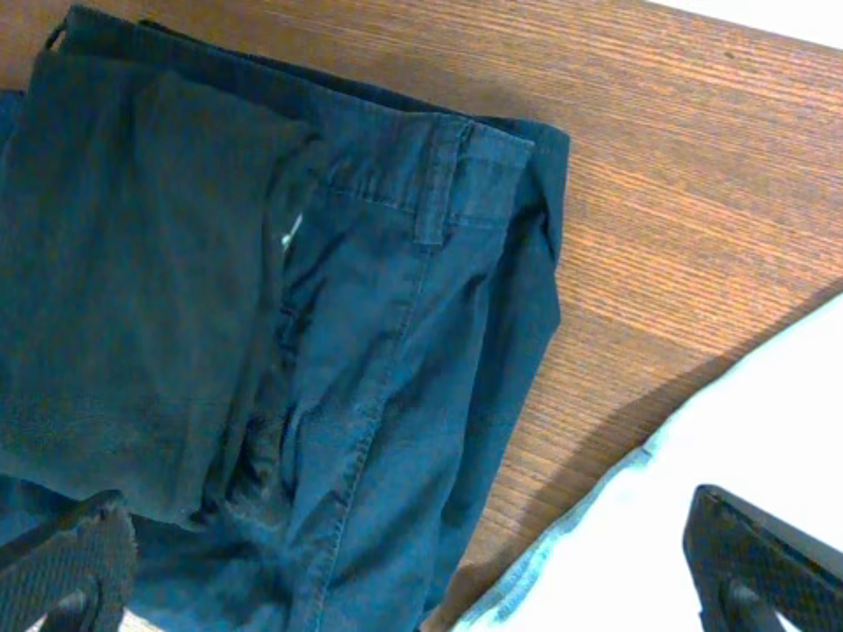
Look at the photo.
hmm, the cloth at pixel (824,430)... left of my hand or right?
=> I'd say right.
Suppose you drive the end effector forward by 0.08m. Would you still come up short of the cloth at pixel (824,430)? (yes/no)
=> yes
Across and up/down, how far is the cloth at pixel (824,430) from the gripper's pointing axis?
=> You'd move 0.172m to the right and 0.075m down.
